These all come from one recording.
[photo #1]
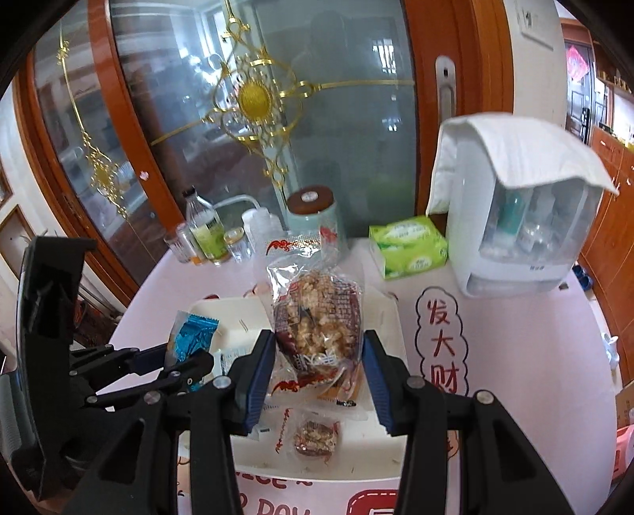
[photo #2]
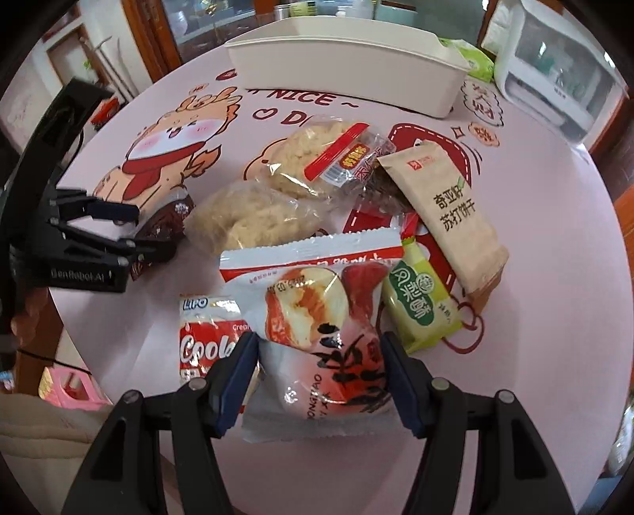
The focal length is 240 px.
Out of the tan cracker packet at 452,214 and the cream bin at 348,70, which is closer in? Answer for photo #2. the tan cracker packet
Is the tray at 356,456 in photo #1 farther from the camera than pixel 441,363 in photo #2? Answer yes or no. yes
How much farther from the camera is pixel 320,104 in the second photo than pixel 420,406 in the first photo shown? 18.4 centimetres
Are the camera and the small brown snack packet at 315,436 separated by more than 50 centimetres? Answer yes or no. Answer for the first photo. no
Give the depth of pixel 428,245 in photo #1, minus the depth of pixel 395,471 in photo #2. 28.5 centimetres
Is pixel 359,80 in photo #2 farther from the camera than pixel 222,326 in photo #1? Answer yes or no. no
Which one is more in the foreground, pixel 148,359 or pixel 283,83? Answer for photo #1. pixel 148,359
